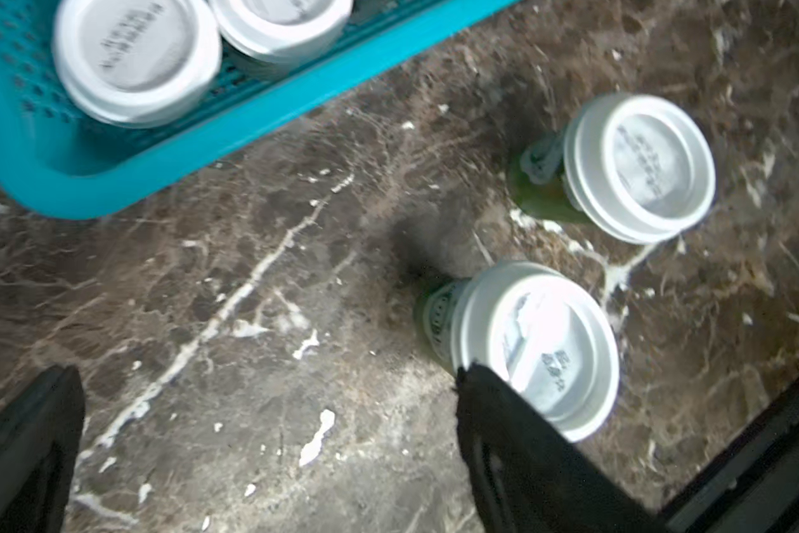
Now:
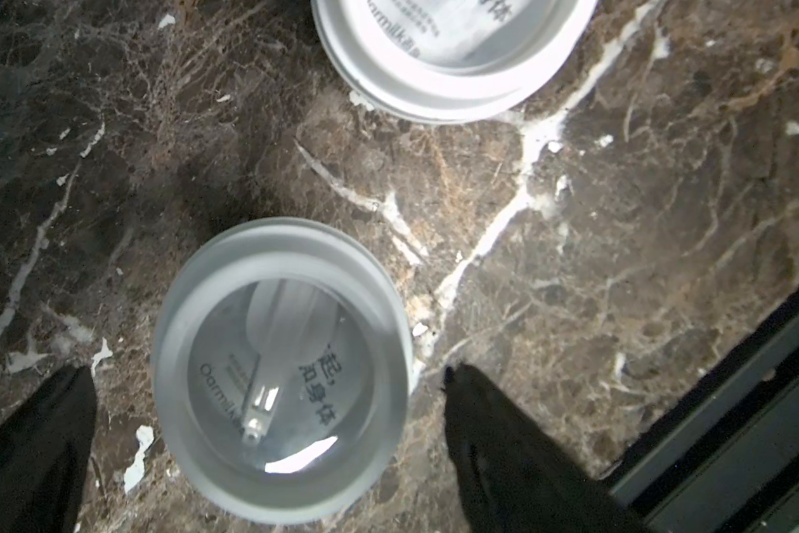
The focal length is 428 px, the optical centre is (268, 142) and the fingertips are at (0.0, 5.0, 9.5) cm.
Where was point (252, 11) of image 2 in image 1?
[461, 139]
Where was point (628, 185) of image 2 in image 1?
[661, 325]
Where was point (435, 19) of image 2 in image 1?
[629, 182]
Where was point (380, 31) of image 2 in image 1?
[615, 174]
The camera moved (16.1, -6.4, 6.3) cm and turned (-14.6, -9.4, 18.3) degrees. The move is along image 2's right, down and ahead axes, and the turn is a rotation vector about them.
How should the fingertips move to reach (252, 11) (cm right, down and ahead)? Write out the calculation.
In image 1: (461, 139)
Lens distortion: small
With the camera's turn undone = (461, 139) rotated by (14.6, 9.4, -18.3) degrees = (535, -61)
Shift in x = 535 − 252 = 283 px
Pixels from centre = 535 − 268 = 267 px
Depth = (focal length × move right − pixels from centre × move ahead) / shift = (428 × 16.1 − 267 × 6.3) / 283 = (6890.8 − 1682.1) / 283 = 5208.7 / 283 = 18.4 cm
Right of the camera ≈ -0.7 cm
Down from the camera ≈ -5.3 cm
From the fingertips = (right, down, depth) − fingertips = (-0.7, -5.3, 18.4) − (0.0, 5.0, 9.5) = (-0.7, -10.3, 8.9) cm
Would the fingertips close on that exact spot? no
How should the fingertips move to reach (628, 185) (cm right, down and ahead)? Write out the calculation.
In image 1: (661, 325)
Lens distortion: small
With the camera's turn undone = (661, 325) rotated by (14.6, 9.4, -18.3) degrees = (821, 70)
Shift in x = 821 − 628 = 193 px
Pixels from centre = 821 − 268 = 553 px
Depth = (focal length × move right − pixels from centre × move ahead) / shift = (428 × 16.1 − 553 × 6.3) / 193 = (6890.8 − 3483.9) / 193 = 3406.9 / 193 = 17.7 cm
Right of the camera = (x − centre x) × depth / focal length = (628 − 268) × 17.7 / 428 = 14.9 cm
Down from the camera = (y − centre y) × depth / focal length = (185 − 142) × 17.7 / 428 = 1.8 cm
From the fingertips = (right, down, depth) − fingertips = (14.9, 1.8, 17.7) − (0.0, 5.0, 9.5) = (14.9, -3.2, 8.2) cm
Would the fingertips close on that exact spot? no
